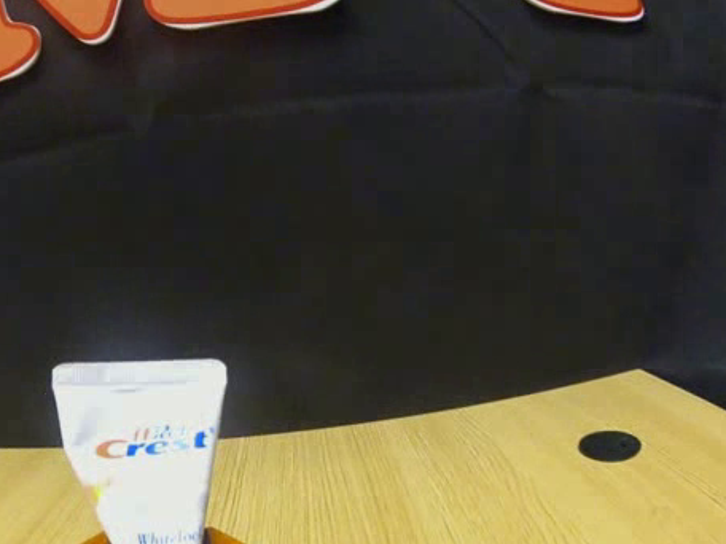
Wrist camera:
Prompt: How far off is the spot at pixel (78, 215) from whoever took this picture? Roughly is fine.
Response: ~340 millimetres

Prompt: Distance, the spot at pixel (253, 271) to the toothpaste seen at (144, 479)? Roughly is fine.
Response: ~268 millimetres

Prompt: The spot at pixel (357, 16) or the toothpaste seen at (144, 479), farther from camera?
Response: The spot at pixel (357, 16)

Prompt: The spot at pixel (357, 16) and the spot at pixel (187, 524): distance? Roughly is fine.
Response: ~373 millimetres

